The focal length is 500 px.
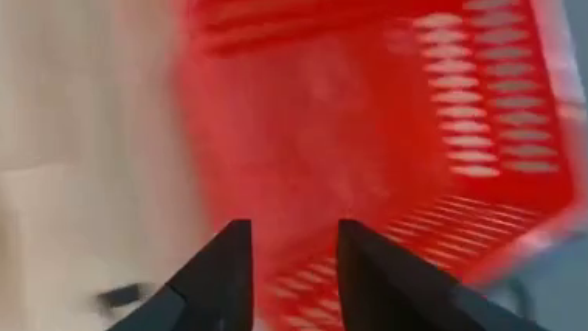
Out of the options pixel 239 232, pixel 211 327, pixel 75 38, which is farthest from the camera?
pixel 75 38

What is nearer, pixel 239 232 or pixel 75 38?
pixel 239 232

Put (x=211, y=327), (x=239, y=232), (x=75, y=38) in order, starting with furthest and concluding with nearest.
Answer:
(x=75, y=38)
(x=239, y=232)
(x=211, y=327)

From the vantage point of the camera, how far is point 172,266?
1.085 ft

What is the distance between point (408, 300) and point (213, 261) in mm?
31

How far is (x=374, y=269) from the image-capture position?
84 millimetres

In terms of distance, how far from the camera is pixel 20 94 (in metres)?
0.29

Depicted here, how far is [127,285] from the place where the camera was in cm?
31.3

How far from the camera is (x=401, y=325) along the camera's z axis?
0.07 m

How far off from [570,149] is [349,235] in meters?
0.31

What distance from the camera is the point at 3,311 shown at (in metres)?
0.27

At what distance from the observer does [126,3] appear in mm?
326

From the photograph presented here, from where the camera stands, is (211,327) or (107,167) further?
(107,167)

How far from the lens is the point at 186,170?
1.118 ft

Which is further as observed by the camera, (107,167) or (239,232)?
(107,167)

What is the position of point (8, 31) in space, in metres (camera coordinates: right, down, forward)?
(-0.171, -0.080, 0.284)

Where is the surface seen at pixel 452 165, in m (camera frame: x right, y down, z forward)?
(0.121, 0.000, 0.403)

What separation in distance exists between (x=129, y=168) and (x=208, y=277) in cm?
26.0

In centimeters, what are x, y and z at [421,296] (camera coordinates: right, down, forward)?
(1.8, 1.9, 7.5)

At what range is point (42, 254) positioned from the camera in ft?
0.94

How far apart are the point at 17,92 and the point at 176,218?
0.13 metres

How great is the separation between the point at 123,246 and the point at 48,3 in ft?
0.52

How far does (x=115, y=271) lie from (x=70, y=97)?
11.3 cm
